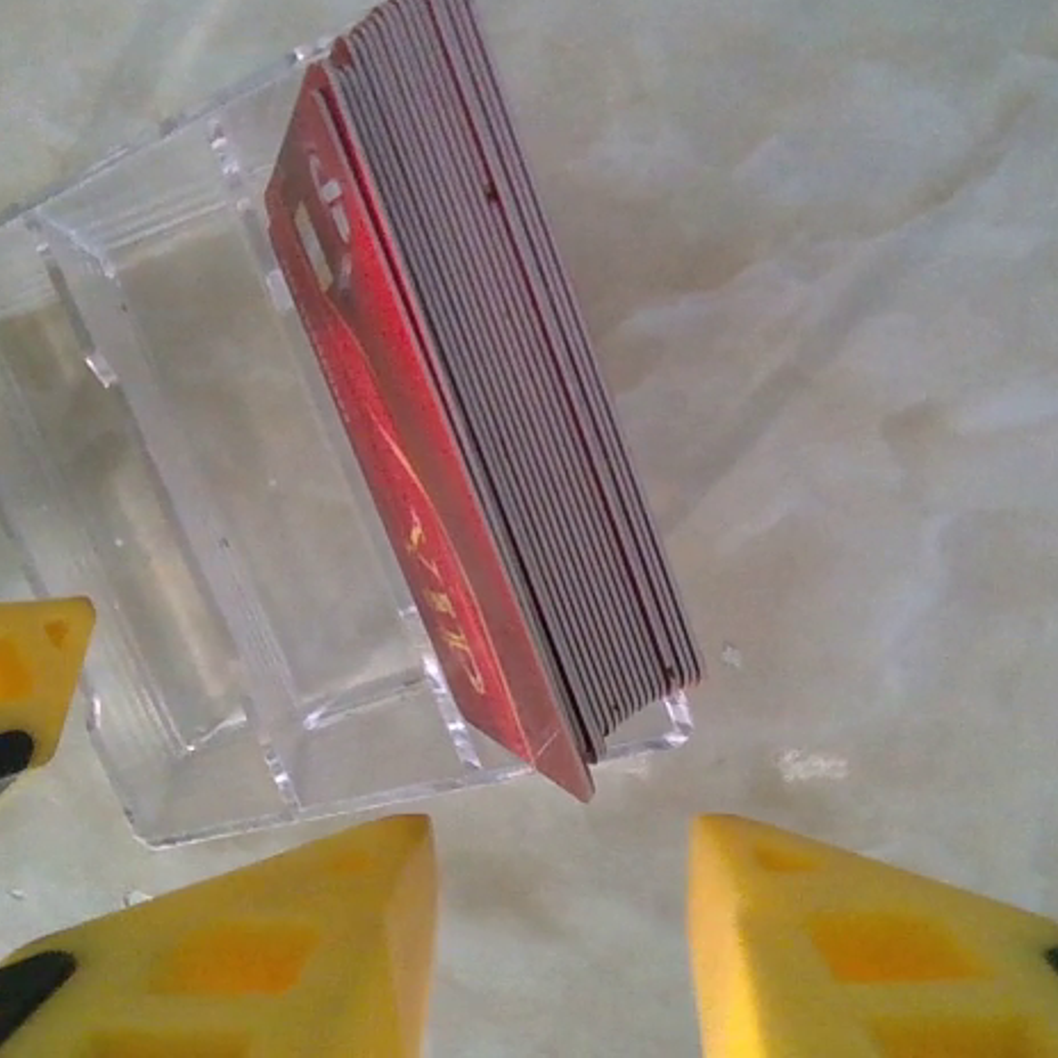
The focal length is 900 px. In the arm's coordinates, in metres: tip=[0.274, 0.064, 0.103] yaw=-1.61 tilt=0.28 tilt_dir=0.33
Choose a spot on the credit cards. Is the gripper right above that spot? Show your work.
Credit cards: at (511, 400)
Going straight down, the gripper lands at: (575, 784)
Error right in the image ~ -0.007 m
Error up in the image ~ 0.047 m
Image right, in the arm's axes = (cos(yaw), sin(yaw)) = (cos(-1.61), sin(-1.61)) = (-0.039, -0.999)
Image up, in the arm's axes = (-sin(yaw), cos(yaw)) = (0.999, -0.039)
Move = error right * image right + error up * image up = -0.007 * (-0.039, -0.999) + 0.047 * (0.999, -0.039) = (0.047, 0.005) m
Target = tip + move = (0.274, 0.064) + (0.047, 0.005) = (0.321, 0.069) m
Distance to move = sqrt(0.047**2 + 0.005**2) = 0.047 m
Lined up (within 0.02 m)? 0.047 >= 0.02, so no
